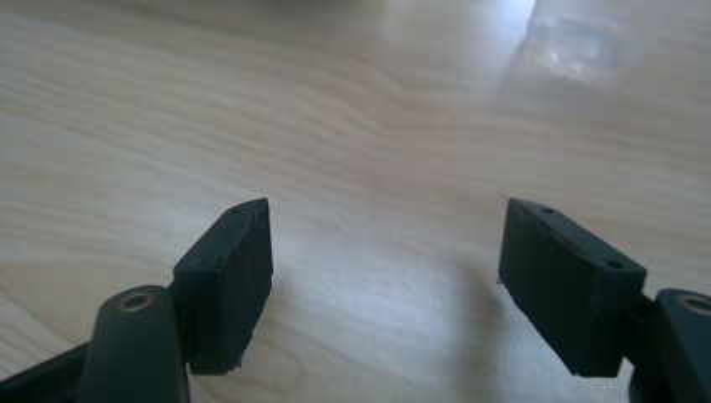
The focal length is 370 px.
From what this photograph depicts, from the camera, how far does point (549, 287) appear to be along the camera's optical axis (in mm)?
77

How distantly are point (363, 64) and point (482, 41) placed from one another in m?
0.06

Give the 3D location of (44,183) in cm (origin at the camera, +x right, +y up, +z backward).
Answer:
(-11.1, 0.6, -13.0)

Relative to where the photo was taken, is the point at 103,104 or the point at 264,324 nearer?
the point at 264,324

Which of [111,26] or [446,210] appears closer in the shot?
[446,210]

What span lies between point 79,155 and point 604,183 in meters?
0.20

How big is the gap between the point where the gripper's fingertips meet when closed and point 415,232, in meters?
0.01

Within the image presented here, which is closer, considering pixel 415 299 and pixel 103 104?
pixel 415 299

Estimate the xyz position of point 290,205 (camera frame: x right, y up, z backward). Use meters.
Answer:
(-0.022, -0.002, -0.126)

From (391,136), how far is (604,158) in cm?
8.2

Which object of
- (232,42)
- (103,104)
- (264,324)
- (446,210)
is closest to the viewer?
(264,324)

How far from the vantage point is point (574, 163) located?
0.452 ft

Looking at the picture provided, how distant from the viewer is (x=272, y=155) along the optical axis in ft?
0.45

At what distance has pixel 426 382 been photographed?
9.8 cm

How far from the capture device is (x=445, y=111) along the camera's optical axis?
0.495 feet

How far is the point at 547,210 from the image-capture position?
0.09m

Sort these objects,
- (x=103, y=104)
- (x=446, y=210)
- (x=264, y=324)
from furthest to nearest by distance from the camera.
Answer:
(x=103, y=104)
(x=446, y=210)
(x=264, y=324)

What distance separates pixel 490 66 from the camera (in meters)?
0.17

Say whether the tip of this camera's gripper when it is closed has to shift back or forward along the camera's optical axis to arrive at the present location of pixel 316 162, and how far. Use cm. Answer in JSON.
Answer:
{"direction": "forward", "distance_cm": 2.4}

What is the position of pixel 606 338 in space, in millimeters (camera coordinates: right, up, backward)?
(46, -25, -66)

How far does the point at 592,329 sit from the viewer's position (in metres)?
0.07

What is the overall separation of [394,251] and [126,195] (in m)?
0.10

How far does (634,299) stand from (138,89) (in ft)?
0.60

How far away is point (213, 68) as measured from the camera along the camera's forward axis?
16.4 centimetres

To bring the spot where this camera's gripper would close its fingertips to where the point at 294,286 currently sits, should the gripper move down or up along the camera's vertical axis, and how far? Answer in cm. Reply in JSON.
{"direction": "down", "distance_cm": 1.9}

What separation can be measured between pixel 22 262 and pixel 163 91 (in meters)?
0.08

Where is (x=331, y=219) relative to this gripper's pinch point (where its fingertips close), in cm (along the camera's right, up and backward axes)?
(-1.7, 0.0, -1.1)
